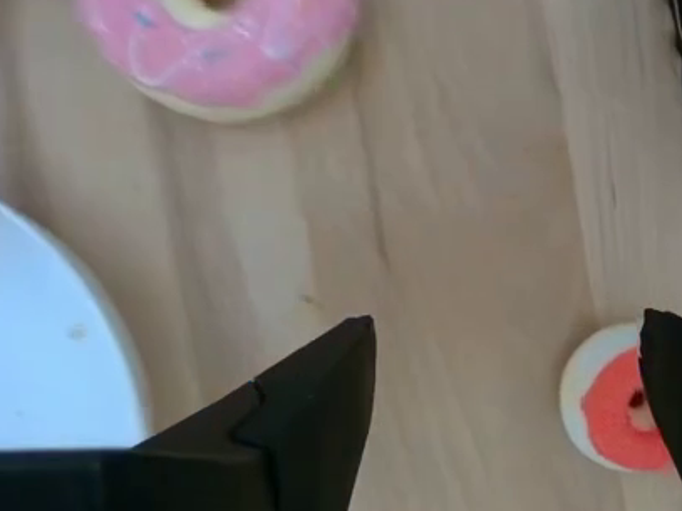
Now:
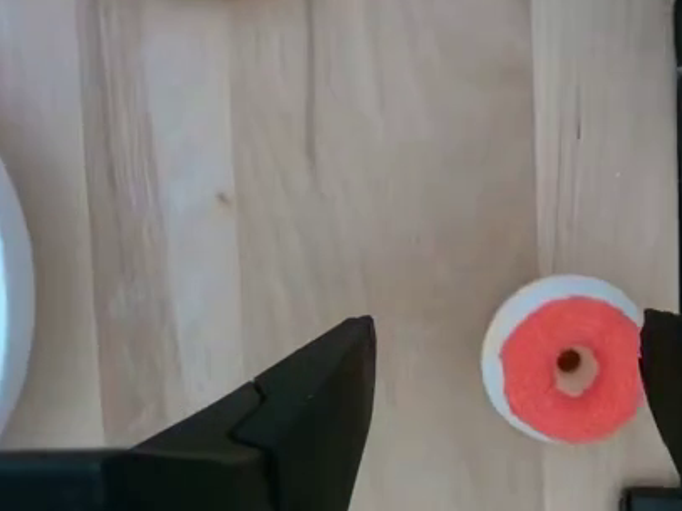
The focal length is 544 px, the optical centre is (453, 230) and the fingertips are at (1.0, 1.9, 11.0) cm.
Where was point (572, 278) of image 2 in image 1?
[626, 328]
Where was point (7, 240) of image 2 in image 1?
[129, 360]
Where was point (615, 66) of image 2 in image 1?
[638, 133]
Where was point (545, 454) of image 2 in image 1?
[623, 482]
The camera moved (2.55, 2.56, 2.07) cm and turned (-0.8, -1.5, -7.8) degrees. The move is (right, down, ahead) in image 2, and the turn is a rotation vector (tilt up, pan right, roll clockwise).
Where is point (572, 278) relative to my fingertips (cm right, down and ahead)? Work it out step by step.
Match in image 1: (626, 328)
Lens distortion: small
Without the rotation = (626, 328) rotated by (0.8, 1.5, 7.8) degrees = (627, 345)
Disparity in y = 345 - 278 = 67 px
Pixels from centre = 345 - 230 = 115 px
Depth = (focal length * move down - pixels from centre * move ahead) / disparity = (544 * 2.56 - 115 * 2.07) / 67 = (1392.64 - 238.05) / 67 = 1154.59 / 67 = 17.2 cm
Right of the camera = (x - centre x) * depth / focal length = (572 - 453) * 17.2 / 544 = 3.8 cm
Down from the camera = (y - centre y) * depth / focal length = (278 - 230) * 17.2 / 544 = 1.5 cm
From the fingertips = (right, down, depth) - fingertips = (3.8, 1.5, 17.2) - (1.0, 1.9, 11.0) = (2.8, -0.4, 6.2) cm
Would closing now pinch that exact spot? no
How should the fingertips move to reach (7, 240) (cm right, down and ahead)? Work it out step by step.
Match in image 1: (129, 360)
Lens distortion: small
Without the rotation = (129, 360) rotated by (0.8, 1.5, 7.8) degrees = (135, 307)
Disparity in x = 135 - 7 = 128 px
Pixels from centre = 135 - 453 = -318 px
Depth = (focal length * move right - pixels from centre * move ahead) / disparity = (544 * 2.55 - (-318) * 2.07) / 128 = (1387.2 - (-658.26)) / 128 = 2045.46 / 128 = 16.0 cm
Right of the camera: about -13.3 cm
Down from the camera: about 0.3 cm
From the fingertips = (right, down, depth) - fingertips = (-13.3, 0.3, 16.0) - (1.0, 1.9, 11.0) = (-14.3, -1.6, 5.0) cm
Would closing now pinch that exact spot? no
